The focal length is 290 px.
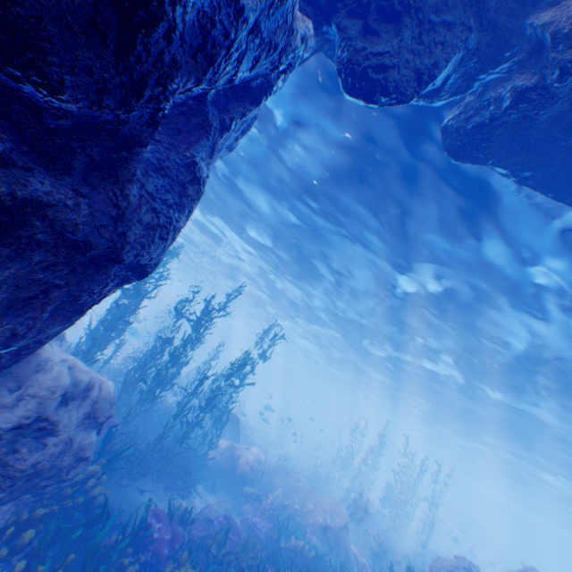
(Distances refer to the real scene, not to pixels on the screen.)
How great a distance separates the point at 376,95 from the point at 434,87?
1.07 m

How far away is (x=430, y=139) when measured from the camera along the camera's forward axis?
8.25m

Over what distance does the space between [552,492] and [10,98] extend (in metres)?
49.4

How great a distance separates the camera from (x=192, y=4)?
2.30 meters

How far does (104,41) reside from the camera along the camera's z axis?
2.05 m

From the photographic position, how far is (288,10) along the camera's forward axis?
3.35 metres

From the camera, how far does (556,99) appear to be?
4641 millimetres

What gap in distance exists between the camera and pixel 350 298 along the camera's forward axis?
19531 mm

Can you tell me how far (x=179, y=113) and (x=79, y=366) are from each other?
16.9ft

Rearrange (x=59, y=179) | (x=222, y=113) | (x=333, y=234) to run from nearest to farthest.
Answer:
(x=59, y=179) → (x=222, y=113) → (x=333, y=234)

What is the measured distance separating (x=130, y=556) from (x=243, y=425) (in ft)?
57.7

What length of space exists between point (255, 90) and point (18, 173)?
366 centimetres

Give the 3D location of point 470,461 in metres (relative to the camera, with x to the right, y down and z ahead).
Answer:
(26.96, 25.66, 41.78)

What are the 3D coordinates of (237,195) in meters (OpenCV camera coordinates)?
(-2.82, -5.25, 16.55)

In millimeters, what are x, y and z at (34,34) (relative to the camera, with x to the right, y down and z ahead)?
(-1610, -1610, 1830)

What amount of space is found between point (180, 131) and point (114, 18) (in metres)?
2.18

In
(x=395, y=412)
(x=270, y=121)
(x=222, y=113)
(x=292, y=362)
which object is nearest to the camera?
(x=222, y=113)

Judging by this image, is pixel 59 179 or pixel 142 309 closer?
pixel 59 179

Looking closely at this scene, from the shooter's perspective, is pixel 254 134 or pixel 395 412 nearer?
pixel 254 134

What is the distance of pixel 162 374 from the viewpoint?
1134cm

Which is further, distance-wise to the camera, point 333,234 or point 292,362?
point 292,362

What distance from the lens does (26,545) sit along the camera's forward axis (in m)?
4.91

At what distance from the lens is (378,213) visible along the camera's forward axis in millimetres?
11680
